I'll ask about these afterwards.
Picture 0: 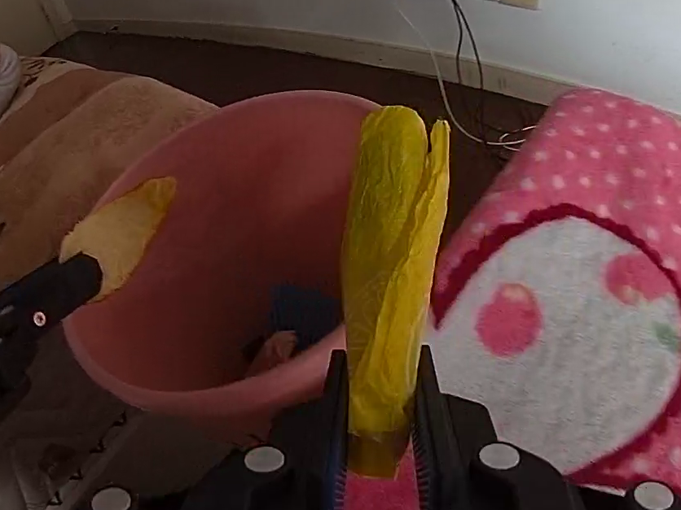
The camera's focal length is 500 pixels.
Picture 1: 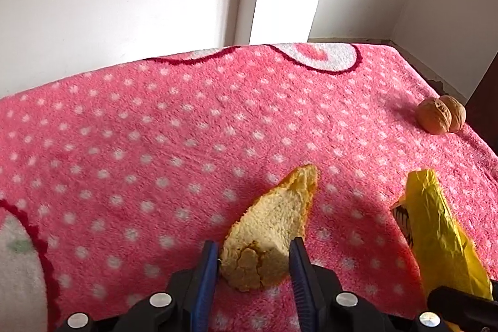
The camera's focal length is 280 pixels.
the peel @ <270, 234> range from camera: 0.12 m
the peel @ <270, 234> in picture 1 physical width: 0.03 m
